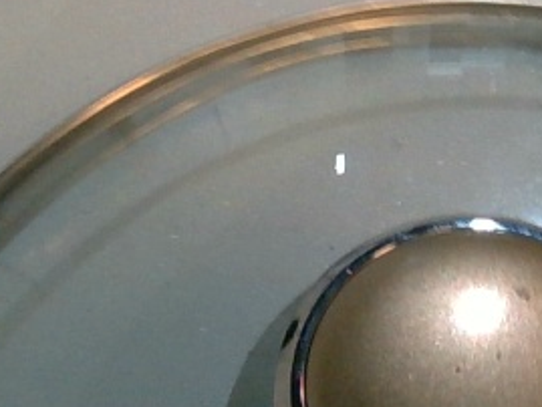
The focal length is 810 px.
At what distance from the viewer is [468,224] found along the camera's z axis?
3.67 inches

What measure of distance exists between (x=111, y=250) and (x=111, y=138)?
0.027m

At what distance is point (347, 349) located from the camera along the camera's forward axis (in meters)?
0.085

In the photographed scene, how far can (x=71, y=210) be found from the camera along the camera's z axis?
19.0 centimetres

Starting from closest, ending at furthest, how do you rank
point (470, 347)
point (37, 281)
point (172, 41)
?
point (470, 347) → point (37, 281) → point (172, 41)

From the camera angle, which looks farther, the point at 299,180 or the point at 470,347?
the point at 299,180

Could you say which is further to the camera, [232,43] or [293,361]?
[232,43]

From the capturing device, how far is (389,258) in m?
0.092

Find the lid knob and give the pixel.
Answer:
(476, 379)

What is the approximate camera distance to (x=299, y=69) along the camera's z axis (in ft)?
0.646

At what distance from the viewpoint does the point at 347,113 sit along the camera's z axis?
193 mm

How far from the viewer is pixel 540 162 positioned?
17.7 centimetres

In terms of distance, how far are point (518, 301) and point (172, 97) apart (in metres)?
0.128

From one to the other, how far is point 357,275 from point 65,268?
0.108 meters

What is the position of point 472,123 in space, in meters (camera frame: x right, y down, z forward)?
(0.047, -0.019, 0.187)

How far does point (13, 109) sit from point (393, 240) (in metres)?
0.156

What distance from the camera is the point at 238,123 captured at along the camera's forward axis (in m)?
0.197

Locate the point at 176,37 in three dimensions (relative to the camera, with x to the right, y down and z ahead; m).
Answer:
(-0.024, -0.043, 0.228)
